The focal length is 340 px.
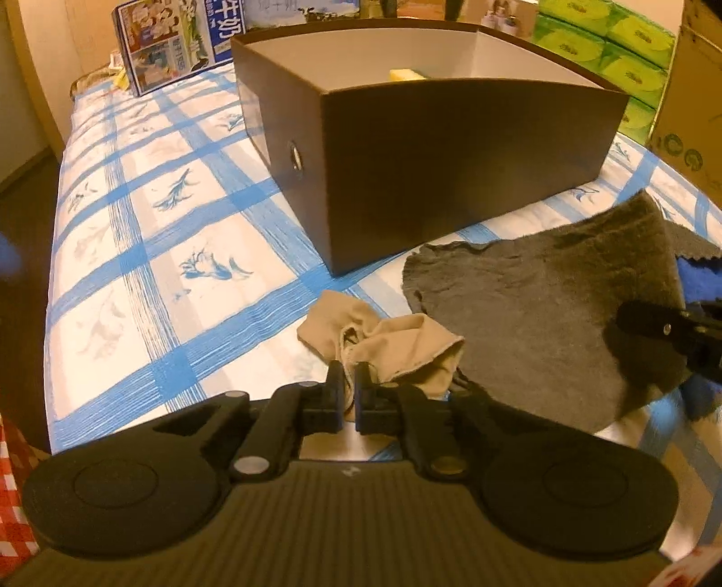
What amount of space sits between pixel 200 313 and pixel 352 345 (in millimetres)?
103

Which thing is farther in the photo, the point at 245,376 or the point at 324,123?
the point at 245,376

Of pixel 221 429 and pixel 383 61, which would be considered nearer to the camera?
pixel 221 429

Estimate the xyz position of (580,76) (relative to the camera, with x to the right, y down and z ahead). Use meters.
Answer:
(0.261, -0.239, 0.258)

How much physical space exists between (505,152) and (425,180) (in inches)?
2.69

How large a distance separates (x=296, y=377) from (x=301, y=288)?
0.197 feet

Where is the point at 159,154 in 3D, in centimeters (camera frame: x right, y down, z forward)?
(-22.9, -15.8, 33.2)

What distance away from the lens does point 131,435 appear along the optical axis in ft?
0.198

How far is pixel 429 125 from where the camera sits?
155mm

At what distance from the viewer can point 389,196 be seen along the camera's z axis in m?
0.182

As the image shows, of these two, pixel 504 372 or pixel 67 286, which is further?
pixel 67 286

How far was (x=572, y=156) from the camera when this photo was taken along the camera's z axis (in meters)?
0.241

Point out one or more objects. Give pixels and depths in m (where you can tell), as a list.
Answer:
- blue-and-white checked sheet (136,226): 0.253 m
- yellow sponge (406,73): 0.285 m
- red checked cloth (9,497)
- brown box (451,158): 0.181 m
- crumpled beige cloth (397,343): 0.160 m

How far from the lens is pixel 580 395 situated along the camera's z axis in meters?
0.153

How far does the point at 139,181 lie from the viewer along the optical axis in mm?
299

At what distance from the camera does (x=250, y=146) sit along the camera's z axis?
0.325 meters

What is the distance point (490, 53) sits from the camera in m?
0.357

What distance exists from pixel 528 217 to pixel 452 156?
12.1 cm
